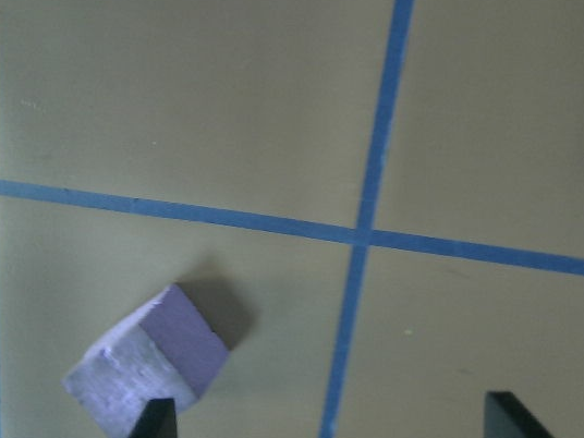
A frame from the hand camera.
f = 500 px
In this picture, how far from the camera is the spot at pixel [85, 252]?
(A) 64.2 cm (B) 34.1 cm (C) 121.1 cm (D) 228.3 cm
B
Now find how far the spot at pixel [398, 348] is from the spot at pixel [177, 250].
(A) 74.3 cm (B) 15.9 cm (C) 34.3 cm
B
Depth reading at the spot at pixel [352, 51]?
(A) 28.9 cm (B) 14.7 cm
A
depth from camera for the spot at pixel [546, 329]
(A) 31.5 cm (B) 21.5 cm (C) 14.6 cm
A
